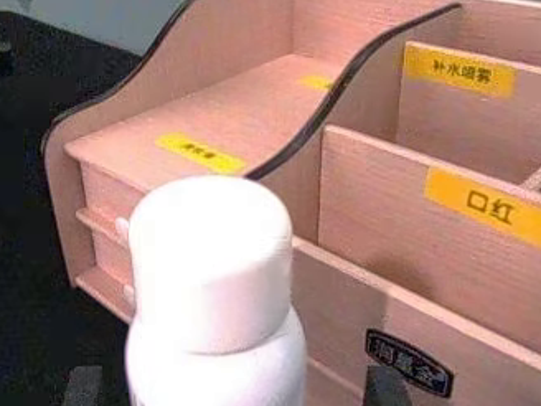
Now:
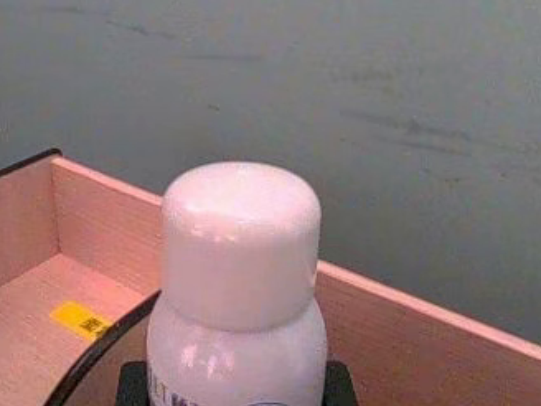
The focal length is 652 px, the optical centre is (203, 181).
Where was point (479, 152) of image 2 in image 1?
out of view
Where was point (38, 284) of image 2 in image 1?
[281, 68]
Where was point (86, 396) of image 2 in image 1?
[367, 76]
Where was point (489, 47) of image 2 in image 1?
out of view
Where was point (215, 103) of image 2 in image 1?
out of view
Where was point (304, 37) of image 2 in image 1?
out of view
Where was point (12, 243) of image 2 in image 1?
[262, 33]
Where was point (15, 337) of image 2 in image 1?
[274, 92]
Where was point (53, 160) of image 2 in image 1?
out of view
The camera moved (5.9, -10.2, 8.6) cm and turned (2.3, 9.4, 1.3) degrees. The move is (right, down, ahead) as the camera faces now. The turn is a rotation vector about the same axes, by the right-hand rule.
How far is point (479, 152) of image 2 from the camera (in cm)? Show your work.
Same point in image 1: out of view, so can't triangulate
Depth ~ 26.8 cm
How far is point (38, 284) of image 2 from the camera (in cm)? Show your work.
Same point in image 1: (281, 68)
Lens distortion: small
Without the rotation = (281, 68) rotated by (-2.3, -9.4, -1.3) degrees = (171, 95)
Shift in y = 95 - 284 = -189 px
Pixels from centre = 95 - 181 = -86 px
Depth = (focal length * move down - pixels from centre * move ahead) / shift = (652 * (-10.2) - (-86) * 8.6) / (-189) = (-6650.4 - (-739.6)) / (-189) = -5910.8 / (-189) = 31.3 cm
